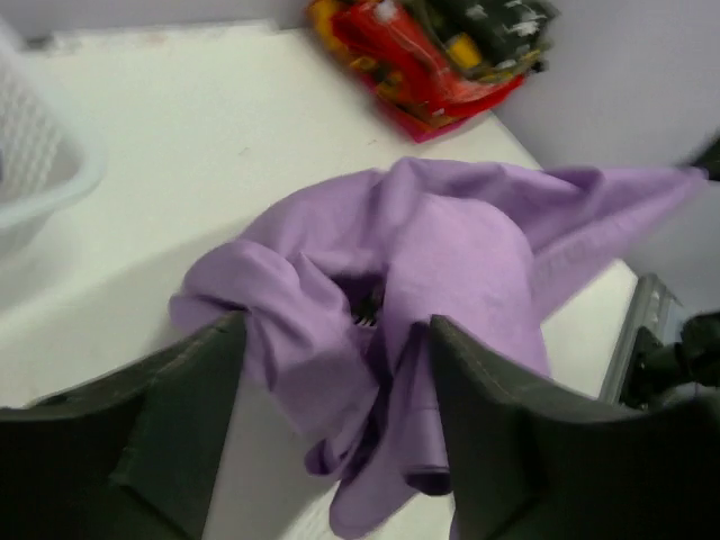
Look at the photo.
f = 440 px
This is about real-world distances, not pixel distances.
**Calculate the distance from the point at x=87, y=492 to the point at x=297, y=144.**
526mm

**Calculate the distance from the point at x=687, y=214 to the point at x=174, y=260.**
906mm

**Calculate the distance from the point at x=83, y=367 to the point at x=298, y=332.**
224mm

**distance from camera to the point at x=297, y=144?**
552mm

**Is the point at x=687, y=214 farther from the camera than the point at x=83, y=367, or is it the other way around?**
the point at x=687, y=214

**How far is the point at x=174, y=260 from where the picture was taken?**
393mm

